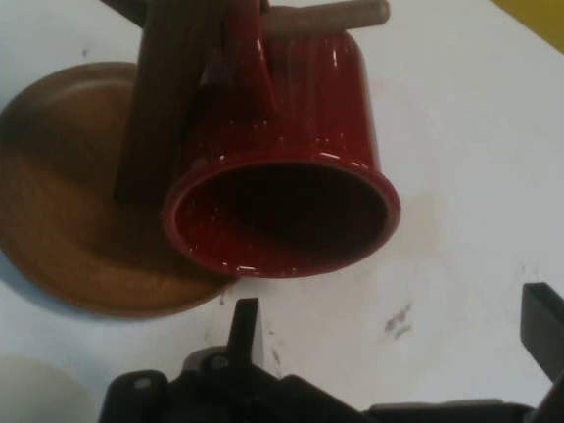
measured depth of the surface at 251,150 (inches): 8
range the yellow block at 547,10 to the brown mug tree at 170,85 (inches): 27
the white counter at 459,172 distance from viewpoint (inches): 16
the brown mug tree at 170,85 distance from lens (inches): 9
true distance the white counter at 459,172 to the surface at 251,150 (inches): 9
